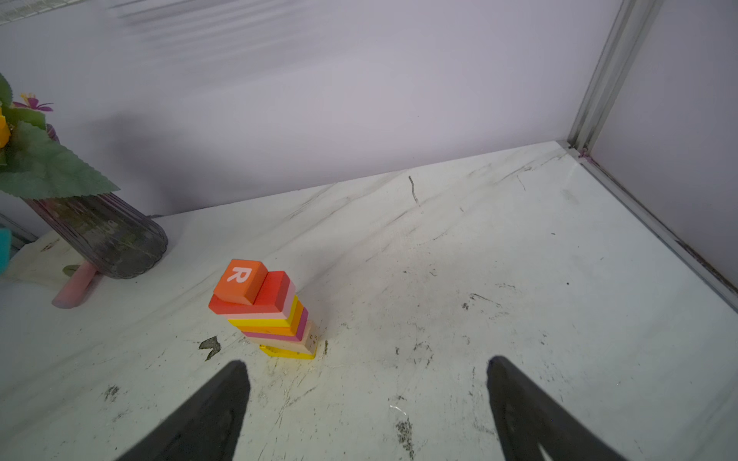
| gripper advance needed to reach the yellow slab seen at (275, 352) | 14.3 cm |
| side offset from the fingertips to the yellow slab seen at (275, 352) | Left: 10.0 cm |
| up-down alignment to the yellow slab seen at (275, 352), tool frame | Down: 17.2 cm |
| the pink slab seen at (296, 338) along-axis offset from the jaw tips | 11.6 cm |
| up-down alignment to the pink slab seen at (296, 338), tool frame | Down: 11.9 cm |
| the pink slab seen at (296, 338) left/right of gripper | Left |
